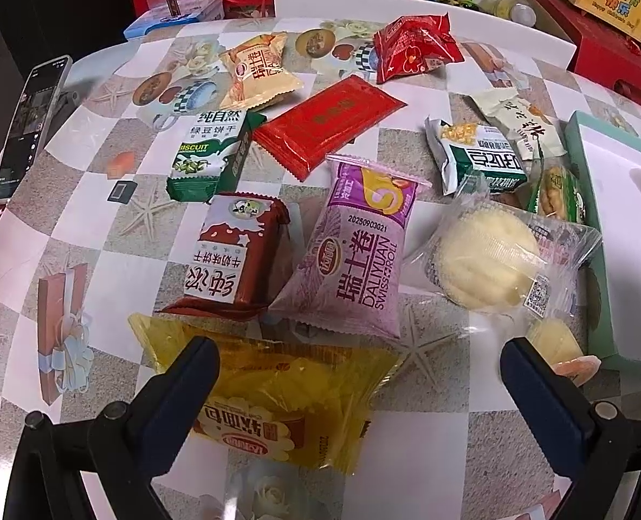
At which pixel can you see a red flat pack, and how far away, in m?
(327, 122), 0.231 m

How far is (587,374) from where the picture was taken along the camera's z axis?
0.126m

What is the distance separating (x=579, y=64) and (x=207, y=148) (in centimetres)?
52.2

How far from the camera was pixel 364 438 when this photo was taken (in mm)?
150

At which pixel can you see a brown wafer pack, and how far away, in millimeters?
[234,257], 169 millimeters

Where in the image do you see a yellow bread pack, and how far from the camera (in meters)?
(272, 408), 0.115 meters

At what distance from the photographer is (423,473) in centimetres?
13.9

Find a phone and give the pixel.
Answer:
(28, 126)

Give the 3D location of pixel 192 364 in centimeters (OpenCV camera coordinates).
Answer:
(-3.9, 3.2, 9.2)

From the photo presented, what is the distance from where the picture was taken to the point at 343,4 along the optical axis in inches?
12.40

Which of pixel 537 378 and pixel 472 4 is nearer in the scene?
pixel 537 378

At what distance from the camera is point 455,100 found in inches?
10.17

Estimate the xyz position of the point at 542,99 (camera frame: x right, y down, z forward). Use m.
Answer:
(0.227, -0.167, 0.261)

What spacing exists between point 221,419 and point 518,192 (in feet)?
0.772

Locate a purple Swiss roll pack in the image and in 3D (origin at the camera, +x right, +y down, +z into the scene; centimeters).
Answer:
(359, 251), at (1.8, -0.4, 15.7)

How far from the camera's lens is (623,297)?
168 millimetres

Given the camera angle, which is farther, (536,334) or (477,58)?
(477,58)

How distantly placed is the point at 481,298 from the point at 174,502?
0.203m

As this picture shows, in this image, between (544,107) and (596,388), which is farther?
(544,107)

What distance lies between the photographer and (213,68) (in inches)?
11.17

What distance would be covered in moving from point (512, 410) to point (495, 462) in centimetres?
3.2

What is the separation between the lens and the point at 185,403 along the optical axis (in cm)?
8.5
